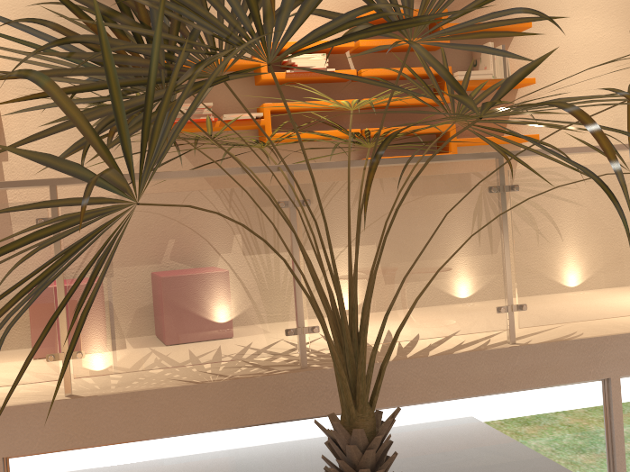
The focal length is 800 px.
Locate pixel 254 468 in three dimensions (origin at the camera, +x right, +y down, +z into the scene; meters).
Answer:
(-0.26, 1.00, 3.46)

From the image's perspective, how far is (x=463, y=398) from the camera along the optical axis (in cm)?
370

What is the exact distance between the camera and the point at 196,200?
11.0 ft

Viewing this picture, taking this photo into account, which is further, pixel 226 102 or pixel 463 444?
pixel 226 102

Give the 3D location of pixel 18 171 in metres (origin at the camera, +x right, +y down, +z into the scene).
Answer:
(-1.70, -0.37, 4.52)

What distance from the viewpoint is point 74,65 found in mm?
2368

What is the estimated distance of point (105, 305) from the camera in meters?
3.28

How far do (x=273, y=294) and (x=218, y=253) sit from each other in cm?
30

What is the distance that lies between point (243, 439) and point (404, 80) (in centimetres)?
264

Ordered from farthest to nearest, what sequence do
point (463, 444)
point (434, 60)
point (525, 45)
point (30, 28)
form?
point (525, 45)
point (463, 444)
point (30, 28)
point (434, 60)

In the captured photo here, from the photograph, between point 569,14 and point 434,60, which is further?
point 569,14

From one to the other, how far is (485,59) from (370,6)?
340 cm

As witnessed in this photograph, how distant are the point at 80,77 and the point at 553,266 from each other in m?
2.82

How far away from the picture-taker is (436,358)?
3.62 meters

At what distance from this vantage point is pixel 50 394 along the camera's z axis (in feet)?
10.9

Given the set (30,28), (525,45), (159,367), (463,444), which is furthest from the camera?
(525,45)

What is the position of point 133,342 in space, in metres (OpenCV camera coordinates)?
(-0.75, 0.44, 3.31)

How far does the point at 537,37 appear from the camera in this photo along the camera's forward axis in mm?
5328

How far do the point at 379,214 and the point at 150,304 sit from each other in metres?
1.08

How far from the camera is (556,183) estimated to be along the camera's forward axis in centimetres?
379

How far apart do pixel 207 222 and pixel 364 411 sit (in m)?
1.07

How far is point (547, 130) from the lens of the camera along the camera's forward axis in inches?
211

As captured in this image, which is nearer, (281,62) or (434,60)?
(434,60)
